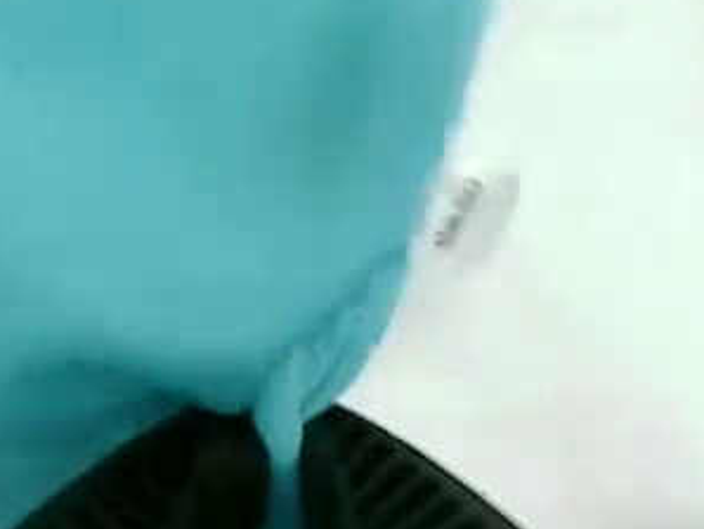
camera range to the small white tag near column 473, row 204: 17 cm
nearer to lens (point column 364, row 516 / point column 235, row 362): Point column 364, row 516
distance point column 615, row 152 to the small white tag near column 473, row 204: 2 cm
